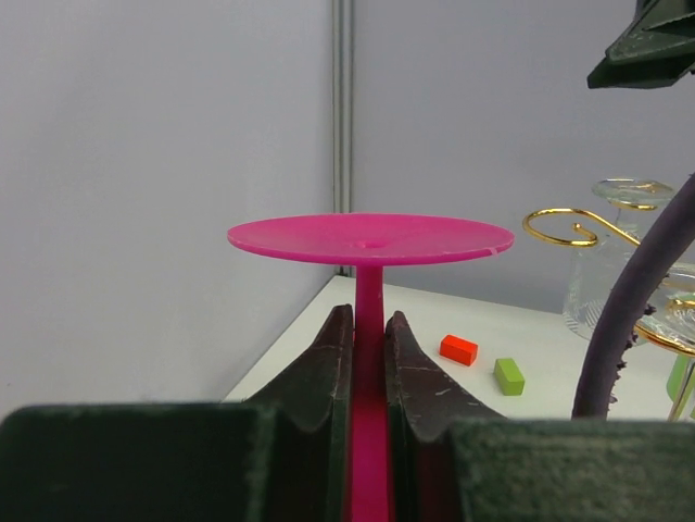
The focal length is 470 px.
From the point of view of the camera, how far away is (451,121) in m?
0.813

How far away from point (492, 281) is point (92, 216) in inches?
27.95

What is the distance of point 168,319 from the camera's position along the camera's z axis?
526 mm

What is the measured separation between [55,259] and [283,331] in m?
0.445

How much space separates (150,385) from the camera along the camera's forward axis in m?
0.513

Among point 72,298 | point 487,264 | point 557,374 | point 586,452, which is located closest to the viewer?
point 586,452

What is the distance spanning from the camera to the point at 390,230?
0.137 m

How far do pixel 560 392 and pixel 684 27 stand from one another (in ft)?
1.503

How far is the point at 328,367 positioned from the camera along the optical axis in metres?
0.095

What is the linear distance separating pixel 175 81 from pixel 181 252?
7.11 inches

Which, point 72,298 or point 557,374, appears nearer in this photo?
point 72,298

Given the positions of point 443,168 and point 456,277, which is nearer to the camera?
point 443,168

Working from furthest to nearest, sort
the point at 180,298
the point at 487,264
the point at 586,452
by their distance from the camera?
the point at 487,264 > the point at 180,298 > the point at 586,452

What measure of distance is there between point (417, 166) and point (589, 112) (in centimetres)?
29.8

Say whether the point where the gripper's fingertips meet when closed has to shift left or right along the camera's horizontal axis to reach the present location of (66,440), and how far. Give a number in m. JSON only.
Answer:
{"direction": "left", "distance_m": 0.026}

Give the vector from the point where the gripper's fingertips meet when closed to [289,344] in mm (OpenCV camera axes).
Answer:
(-97, 111, 595)

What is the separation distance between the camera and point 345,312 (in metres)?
0.137

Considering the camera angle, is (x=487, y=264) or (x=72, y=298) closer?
(x=72, y=298)

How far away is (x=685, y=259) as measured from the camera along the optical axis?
76.9 cm

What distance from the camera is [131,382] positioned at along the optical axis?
0.487 metres

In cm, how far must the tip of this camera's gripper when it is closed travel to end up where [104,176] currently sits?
36.0

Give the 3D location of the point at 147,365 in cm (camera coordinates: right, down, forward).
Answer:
(-21.1, 11.1, 50.4)

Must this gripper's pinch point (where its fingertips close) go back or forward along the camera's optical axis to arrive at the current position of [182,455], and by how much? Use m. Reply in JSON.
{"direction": "back", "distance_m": 0.113}

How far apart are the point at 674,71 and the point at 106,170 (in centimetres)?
51.0

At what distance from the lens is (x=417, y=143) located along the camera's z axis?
848 millimetres

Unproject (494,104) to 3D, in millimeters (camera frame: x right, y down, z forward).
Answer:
(248, -262, 778)

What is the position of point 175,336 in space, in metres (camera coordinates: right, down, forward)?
(-0.195, 0.086, 0.540)
